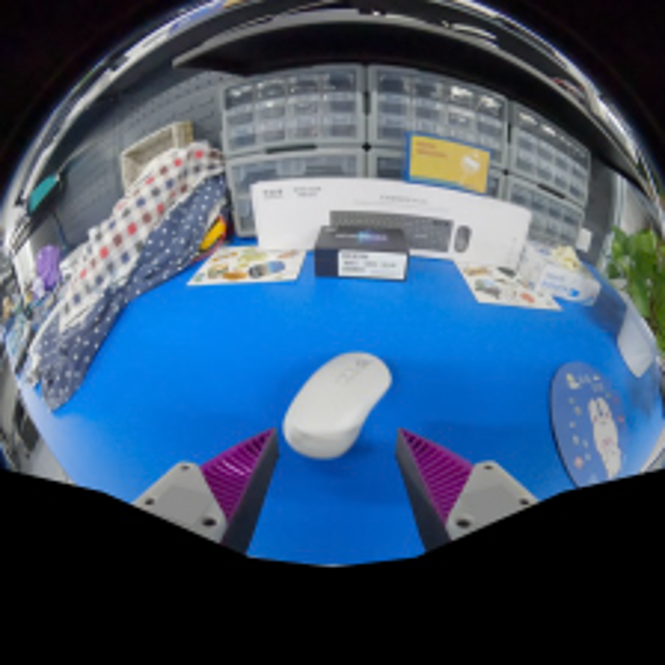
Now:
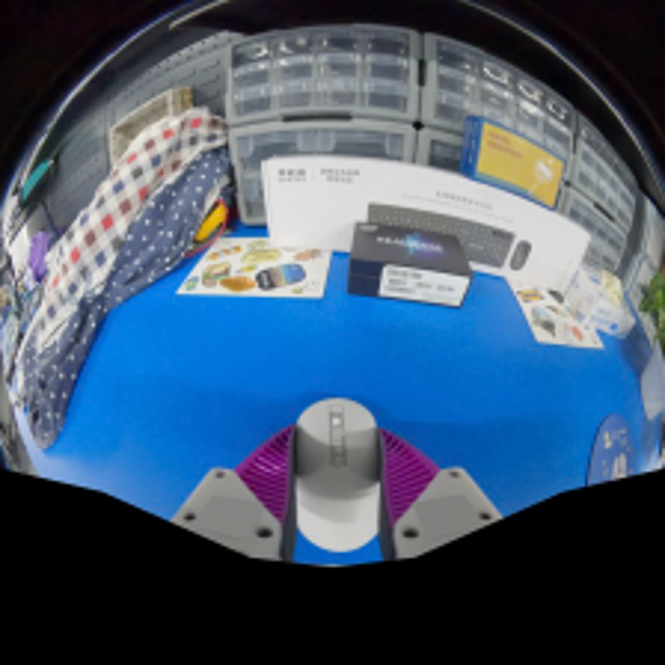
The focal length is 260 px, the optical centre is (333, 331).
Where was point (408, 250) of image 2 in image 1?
[358, 240]
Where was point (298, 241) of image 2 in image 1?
[280, 245]
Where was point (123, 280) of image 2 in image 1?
[143, 276]
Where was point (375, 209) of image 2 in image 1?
[335, 215]
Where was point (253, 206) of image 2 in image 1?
[246, 221]
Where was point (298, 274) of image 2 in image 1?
[279, 267]
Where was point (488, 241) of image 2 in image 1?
[430, 230]
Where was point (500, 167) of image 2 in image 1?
[430, 168]
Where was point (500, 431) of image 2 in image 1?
[436, 359]
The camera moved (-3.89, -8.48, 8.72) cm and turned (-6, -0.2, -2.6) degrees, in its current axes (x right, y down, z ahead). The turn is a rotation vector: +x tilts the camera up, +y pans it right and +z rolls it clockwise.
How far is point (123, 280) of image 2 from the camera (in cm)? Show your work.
Match in image 1: (143, 276)
Lens distortion: too large to triangulate
Depth by eye ≈ 28.8 cm
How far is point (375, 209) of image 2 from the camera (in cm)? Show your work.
Match in image 1: (335, 215)
Lens distortion: too large to triangulate
Depth by eye ≈ 30.8 cm
